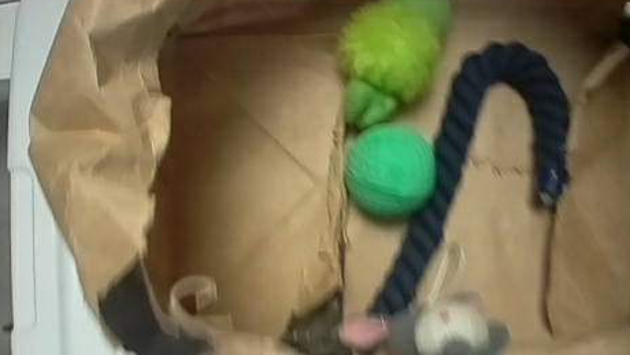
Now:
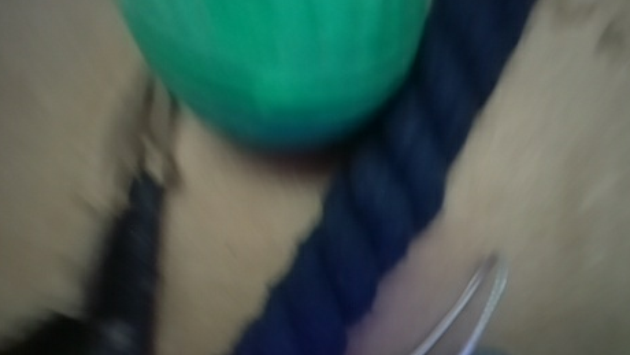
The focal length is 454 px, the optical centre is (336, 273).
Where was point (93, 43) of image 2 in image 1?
[310, 198]
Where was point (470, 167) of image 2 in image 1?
[453, 223]
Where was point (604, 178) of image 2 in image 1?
[504, 219]
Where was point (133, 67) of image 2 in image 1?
[328, 205]
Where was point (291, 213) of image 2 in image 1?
[391, 249]
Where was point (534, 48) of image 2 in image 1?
[469, 177]
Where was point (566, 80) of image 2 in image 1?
[482, 186]
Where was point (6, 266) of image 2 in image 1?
[281, 286]
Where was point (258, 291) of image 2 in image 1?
[382, 281]
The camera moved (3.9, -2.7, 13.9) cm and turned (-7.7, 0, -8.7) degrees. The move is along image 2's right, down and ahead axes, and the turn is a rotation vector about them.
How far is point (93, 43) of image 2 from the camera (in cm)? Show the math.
Match in image 1: (310, 198)
Lens distortion: too large to triangulate
Estimated depth ≈ 7.9 cm
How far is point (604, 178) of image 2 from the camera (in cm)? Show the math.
Match in image 1: (504, 219)
Lens distortion: too large to triangulate
Estimated depth ≈ 8.3 cm
